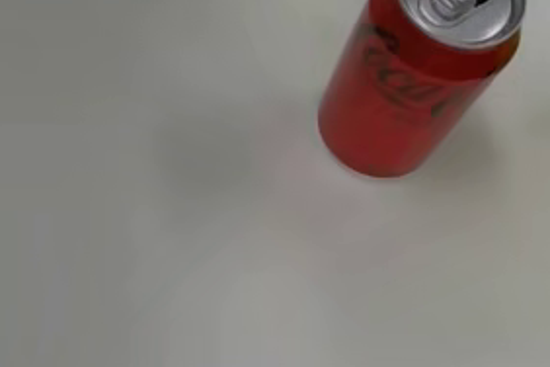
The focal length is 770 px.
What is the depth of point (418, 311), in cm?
38.8
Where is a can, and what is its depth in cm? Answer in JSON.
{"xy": [416, 59], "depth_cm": 30.8}
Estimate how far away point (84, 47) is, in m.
0.418
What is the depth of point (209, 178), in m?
0.399
